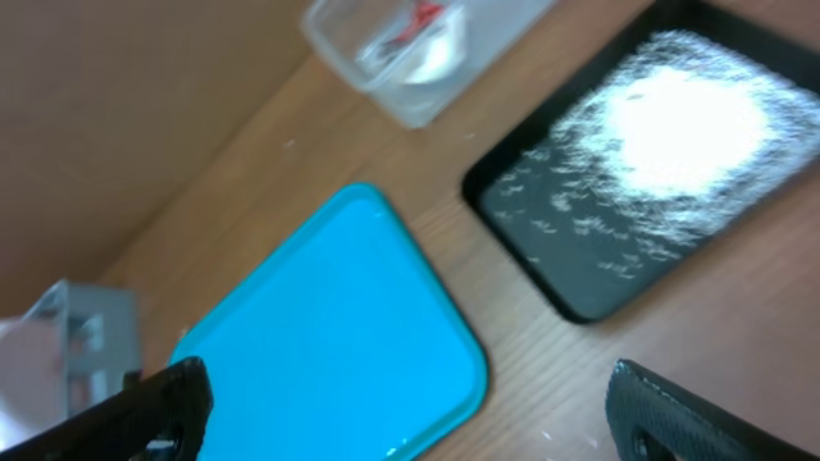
Operator: What's the fingertip-to-target distance if the target is the black tray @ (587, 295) (millimetres)?
Robot: Approximately 315 millimetres.
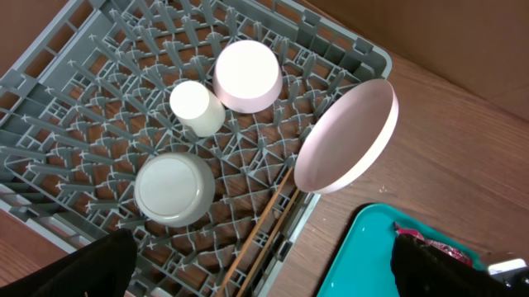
Operator: What's the fingertip-to-target distance if the target is the teal serving tray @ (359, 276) (millimetres)?
Robot: Approximately 432 millimetres.
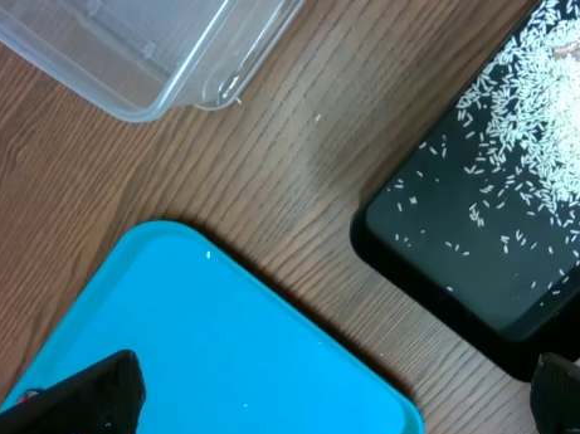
Operator: What's the fingertip-to-target distance if the target is the black tray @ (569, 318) (millimetres)?
Robot: Approximately 283 millimetres.
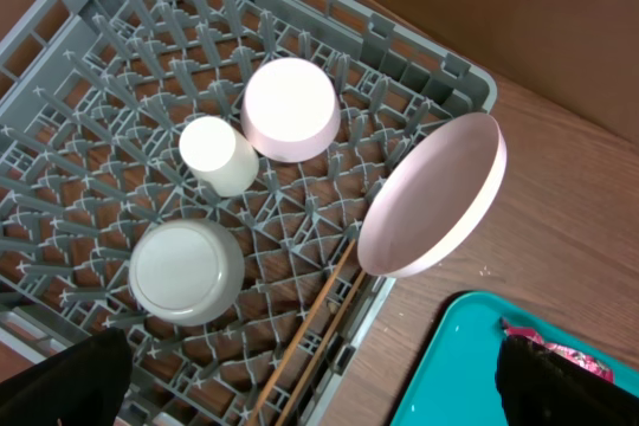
Operator: What's the fingertip-to-target distance if the target is the white cup @ (187, 258) (millimetres)?
Robot: Approximately 309 millimetres.
